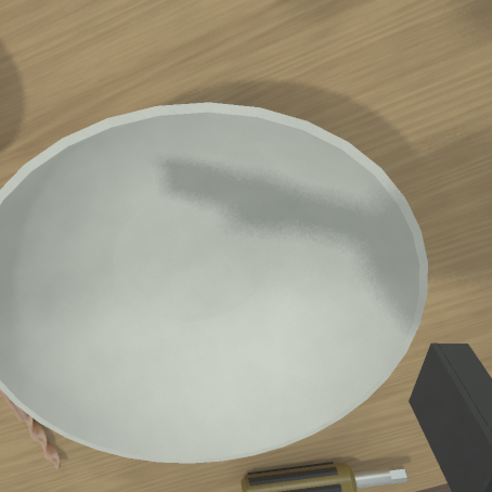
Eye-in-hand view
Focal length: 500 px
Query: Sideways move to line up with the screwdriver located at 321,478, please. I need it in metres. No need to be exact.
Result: Right by 0.09 m.
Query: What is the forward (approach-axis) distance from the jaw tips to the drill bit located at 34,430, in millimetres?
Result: 118 mm.
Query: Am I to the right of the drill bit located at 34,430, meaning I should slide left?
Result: Yes.
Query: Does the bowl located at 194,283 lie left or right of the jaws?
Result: Right.
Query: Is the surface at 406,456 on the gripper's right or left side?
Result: Right.
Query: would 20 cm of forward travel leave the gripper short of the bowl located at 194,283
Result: No.
